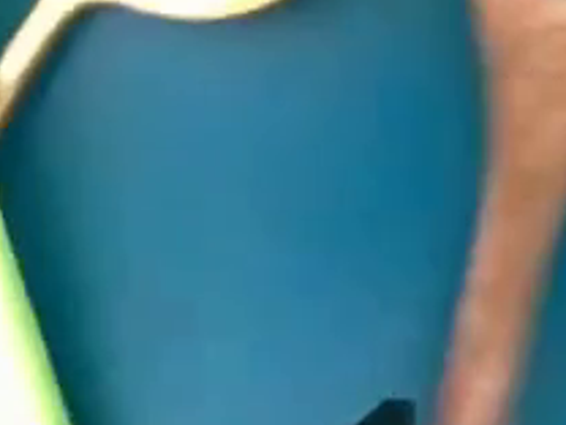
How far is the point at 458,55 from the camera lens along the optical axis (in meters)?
0.12

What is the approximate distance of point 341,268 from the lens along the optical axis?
12.9 cm

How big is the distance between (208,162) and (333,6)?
0.03 m

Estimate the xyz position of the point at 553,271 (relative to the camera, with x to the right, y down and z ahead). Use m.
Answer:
(0.039, 0.008, 0.122)

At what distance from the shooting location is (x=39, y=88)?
0.440ft

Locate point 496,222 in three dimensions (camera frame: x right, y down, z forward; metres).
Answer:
(0.030, 0.001, 0.121)

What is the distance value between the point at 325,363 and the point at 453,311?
0.069 feet

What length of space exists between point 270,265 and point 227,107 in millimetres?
23

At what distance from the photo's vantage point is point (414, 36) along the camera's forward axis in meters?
0.12

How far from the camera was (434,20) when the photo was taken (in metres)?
0.12

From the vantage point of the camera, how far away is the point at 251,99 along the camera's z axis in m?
0.13

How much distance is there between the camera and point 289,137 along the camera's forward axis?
0.13 meters

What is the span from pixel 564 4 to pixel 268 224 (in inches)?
2.03

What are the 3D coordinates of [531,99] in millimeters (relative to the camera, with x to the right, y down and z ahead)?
(33, -15, 116)

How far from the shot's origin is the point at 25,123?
0.14 metres

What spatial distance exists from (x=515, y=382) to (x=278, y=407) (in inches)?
1.43

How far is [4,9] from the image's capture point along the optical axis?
134 mm

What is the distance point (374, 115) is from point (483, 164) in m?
0.02
